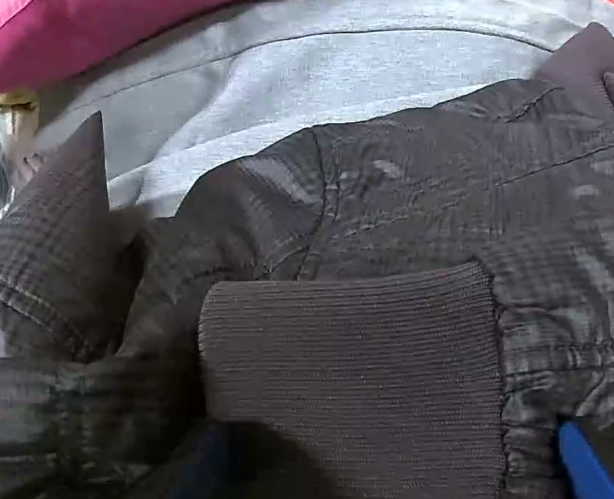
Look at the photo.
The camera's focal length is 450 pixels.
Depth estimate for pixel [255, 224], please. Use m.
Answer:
0.172m
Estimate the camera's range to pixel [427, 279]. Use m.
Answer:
0.107m
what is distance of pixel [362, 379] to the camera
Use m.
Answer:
0.102m
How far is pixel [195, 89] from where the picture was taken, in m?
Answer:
0.298m
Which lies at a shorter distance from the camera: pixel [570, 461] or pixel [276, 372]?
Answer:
pixel [570, 461]
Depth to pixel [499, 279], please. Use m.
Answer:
0.103m
